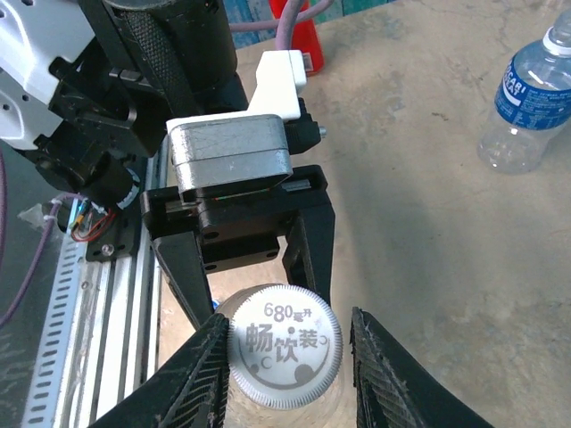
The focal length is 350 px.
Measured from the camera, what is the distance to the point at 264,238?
216mm

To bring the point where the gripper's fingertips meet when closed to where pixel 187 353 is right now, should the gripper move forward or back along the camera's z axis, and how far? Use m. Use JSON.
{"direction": "back", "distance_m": 0.026}

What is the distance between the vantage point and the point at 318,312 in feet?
0.29

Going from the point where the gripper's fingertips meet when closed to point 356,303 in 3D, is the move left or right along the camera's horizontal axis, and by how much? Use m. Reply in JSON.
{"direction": "right", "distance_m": 0.069}

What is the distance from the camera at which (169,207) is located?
0.587ft

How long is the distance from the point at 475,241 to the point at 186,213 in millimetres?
294

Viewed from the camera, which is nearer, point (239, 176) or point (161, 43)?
point (239, 176)

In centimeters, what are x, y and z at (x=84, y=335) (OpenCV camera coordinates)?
(-23.2, 14.3, 39.9)

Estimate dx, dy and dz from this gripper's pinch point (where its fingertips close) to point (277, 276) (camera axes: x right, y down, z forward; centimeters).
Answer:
(-1.1, 3.8, 28.4)

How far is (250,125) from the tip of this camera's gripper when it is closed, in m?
0.07

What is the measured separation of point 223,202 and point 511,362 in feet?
0.93

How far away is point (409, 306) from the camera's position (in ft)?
1.09

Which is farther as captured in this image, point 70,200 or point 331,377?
point 70,200

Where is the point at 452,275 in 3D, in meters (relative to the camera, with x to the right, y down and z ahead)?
(0.162, 0.061, 0.337)

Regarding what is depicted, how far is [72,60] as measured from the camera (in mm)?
221

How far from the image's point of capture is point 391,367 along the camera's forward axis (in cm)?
6.3

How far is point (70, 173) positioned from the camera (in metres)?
0.38

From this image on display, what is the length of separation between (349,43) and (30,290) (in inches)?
22.36

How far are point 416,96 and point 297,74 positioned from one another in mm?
367

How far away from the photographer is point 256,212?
0.18 metres

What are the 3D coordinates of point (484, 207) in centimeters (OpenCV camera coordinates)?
(20.8, -0.5, 36.2)

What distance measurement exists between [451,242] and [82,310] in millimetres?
426

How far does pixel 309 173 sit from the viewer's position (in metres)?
0.20

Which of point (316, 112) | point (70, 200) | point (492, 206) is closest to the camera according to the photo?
point (492, 206)

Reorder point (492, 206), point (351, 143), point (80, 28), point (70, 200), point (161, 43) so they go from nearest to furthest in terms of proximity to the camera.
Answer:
point (161, 43) → point (80, 28) → point (492, 206) → point (351, 143) → point (70, 200)

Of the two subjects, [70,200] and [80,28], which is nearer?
[80,28]

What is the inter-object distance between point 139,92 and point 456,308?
0.32 m
